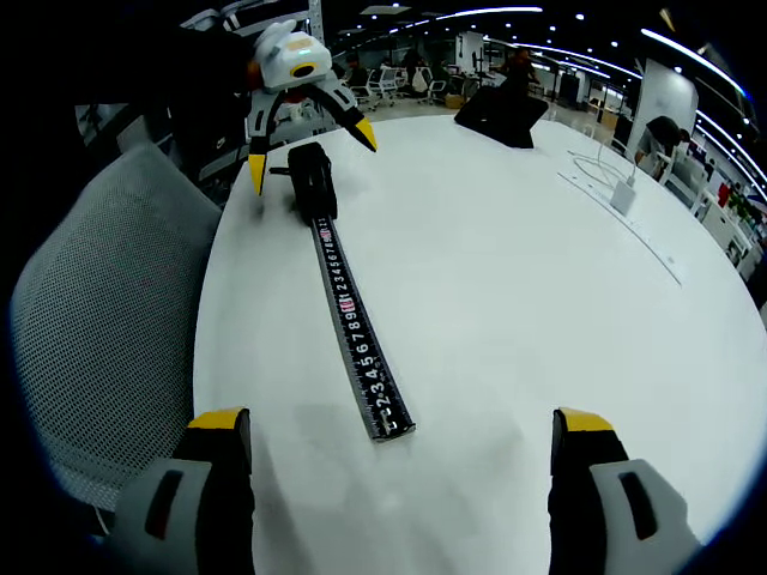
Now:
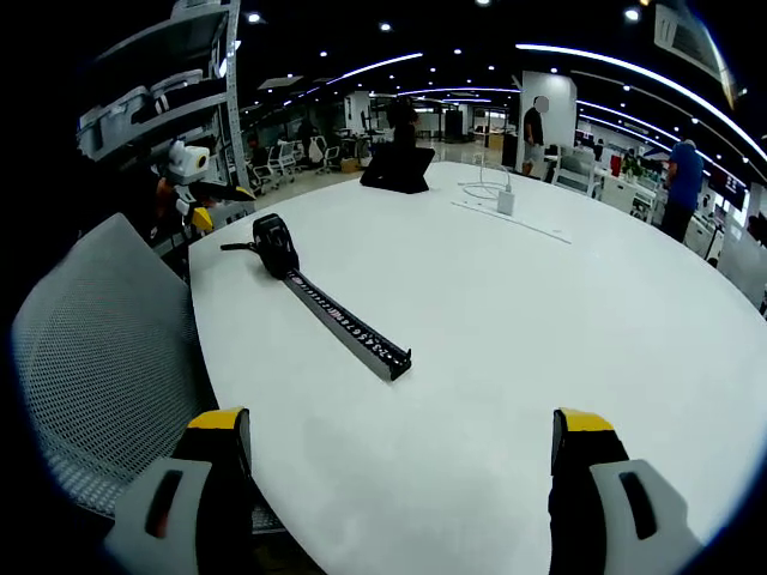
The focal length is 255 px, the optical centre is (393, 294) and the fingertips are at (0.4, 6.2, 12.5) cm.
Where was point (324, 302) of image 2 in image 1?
[339, 266]
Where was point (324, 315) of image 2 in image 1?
[331, 285]
